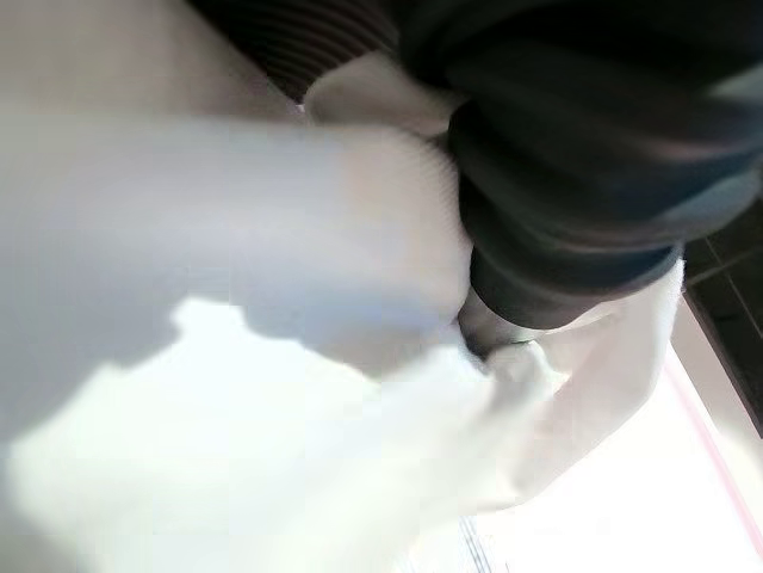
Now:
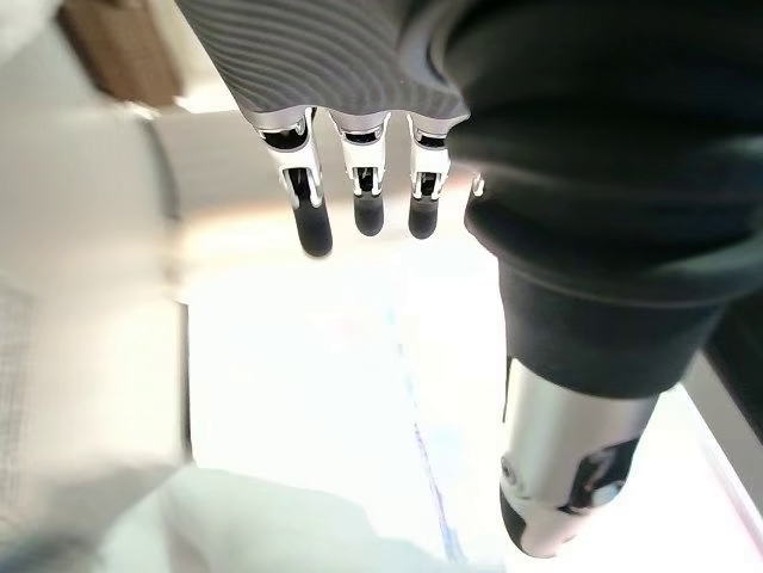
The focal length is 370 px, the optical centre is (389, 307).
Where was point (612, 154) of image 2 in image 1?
on the gripper
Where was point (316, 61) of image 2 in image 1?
moved
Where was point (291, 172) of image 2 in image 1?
moved
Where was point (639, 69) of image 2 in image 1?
on the gripper
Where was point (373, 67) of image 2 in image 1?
moved
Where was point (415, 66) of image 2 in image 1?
moved
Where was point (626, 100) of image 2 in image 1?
on the gripper
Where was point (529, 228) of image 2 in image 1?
on the gripper
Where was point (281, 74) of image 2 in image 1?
moved
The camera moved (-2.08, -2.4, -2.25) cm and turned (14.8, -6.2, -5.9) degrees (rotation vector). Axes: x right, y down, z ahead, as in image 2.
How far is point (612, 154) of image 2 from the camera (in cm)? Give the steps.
Match in image 1: it moves with the camera, so can't triangulate
Estimated depth ≈ 4.7 cm
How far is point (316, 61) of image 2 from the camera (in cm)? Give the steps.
Match in image 1: it moved, so can't triangulate
Estimated depth ≈ 8.3 cm
